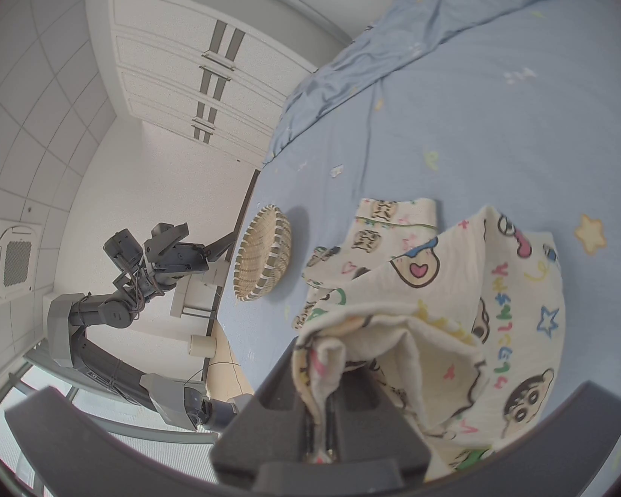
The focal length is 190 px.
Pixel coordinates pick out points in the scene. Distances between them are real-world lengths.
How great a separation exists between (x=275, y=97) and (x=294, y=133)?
689 millimetres

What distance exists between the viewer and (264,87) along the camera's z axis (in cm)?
105.4

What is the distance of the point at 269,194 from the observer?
2.806ft

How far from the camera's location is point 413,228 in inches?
9.40

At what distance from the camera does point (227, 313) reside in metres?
0.870

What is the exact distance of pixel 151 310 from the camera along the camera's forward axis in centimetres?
255.7

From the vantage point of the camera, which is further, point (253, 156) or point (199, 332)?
point (199, 332)

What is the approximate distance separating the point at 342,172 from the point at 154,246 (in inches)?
15.46

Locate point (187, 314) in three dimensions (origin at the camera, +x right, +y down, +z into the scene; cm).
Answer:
(-205.9, 112.6, 287.3)

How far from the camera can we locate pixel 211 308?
121.31 inches

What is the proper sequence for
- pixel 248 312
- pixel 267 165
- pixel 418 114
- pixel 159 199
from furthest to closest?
pixel 159 199
pixel 267 165
pixel 248 312
pixel 418 114

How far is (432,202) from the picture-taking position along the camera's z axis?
0.726ft

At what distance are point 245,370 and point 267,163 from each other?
1062 millimetres

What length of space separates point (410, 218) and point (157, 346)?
4045 mm

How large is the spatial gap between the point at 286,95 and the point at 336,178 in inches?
44.59

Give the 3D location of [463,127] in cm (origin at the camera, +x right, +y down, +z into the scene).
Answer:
(22.3, -17.2, 20.4)

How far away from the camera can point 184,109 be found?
1.327 m

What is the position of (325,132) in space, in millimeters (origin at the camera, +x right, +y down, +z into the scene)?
(50, -376, 567)

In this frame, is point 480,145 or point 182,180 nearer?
point 480,145

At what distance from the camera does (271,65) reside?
875 millimetres

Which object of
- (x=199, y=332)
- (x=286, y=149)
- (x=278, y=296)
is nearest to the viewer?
(x=278, y=296)

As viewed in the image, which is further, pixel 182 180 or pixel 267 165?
pixel 182 180

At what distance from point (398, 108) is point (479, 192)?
266mm
